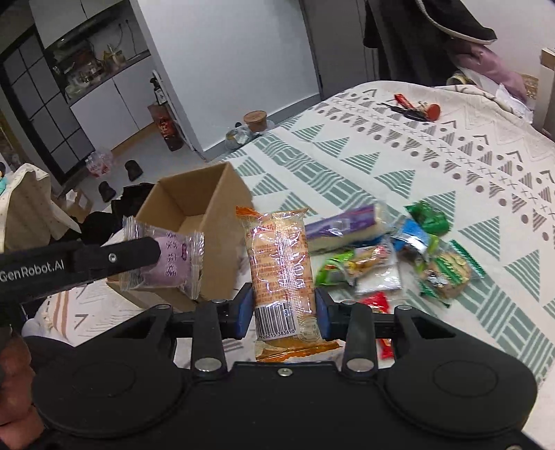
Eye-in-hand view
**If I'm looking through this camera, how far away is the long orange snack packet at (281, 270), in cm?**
13.7

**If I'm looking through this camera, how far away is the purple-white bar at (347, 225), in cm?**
29.8

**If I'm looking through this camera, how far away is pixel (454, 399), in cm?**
3.6

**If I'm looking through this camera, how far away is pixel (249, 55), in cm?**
127.6

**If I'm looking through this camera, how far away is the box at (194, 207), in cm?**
45.1

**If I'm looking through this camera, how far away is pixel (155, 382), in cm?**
4.6

